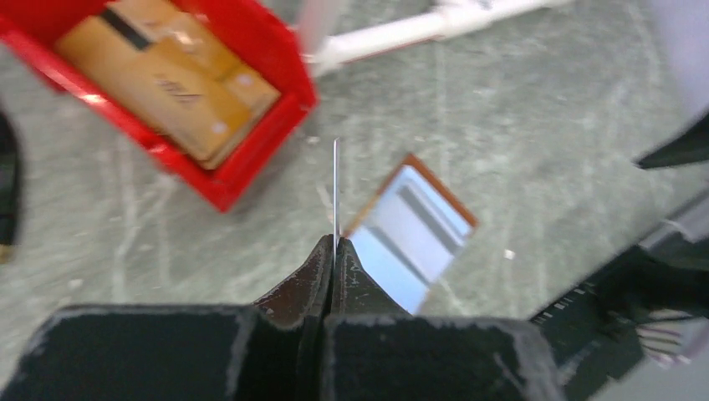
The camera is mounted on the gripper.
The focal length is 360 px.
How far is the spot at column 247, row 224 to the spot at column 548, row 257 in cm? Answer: 33.7 centimetres
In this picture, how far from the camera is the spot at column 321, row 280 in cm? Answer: 9.7 centimetres
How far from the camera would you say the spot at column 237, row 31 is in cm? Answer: 26.2 centimetres
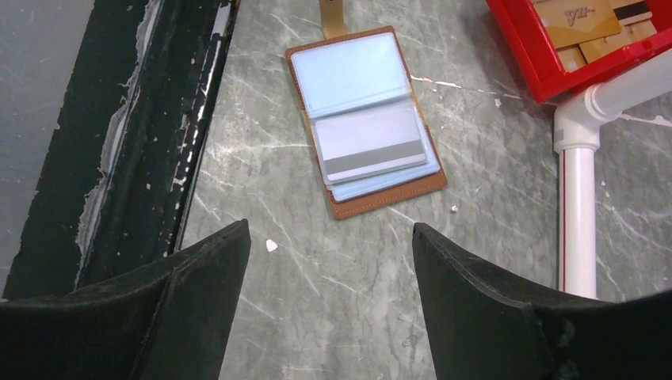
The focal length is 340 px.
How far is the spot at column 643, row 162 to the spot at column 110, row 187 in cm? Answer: 48.0 centimetres
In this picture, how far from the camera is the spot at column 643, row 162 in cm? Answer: 32.1 centimetres
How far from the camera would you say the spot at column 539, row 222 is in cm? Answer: 30.5 centimetres
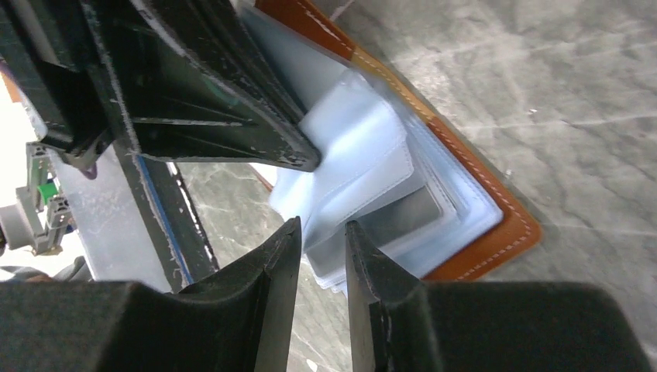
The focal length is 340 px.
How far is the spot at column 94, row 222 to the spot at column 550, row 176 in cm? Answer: 64.0 centimetres
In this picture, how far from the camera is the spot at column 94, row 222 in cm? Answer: 54.5 centimetres
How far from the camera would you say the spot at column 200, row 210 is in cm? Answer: 28.7 centimetres
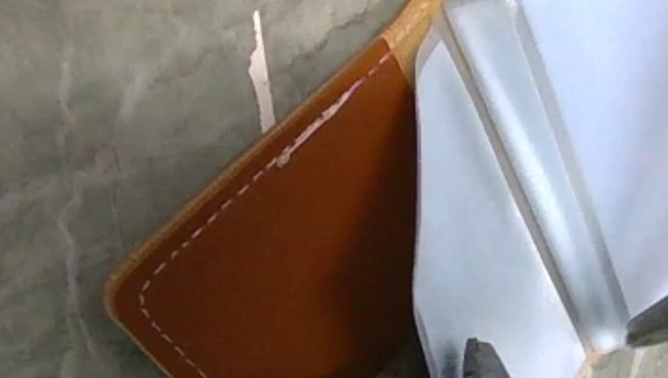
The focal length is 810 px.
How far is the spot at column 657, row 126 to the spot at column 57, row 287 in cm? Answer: 12.8 centimetres
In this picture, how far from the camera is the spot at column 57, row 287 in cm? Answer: 11.7 centimetres
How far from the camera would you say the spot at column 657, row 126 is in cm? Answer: 17.5 centimetres
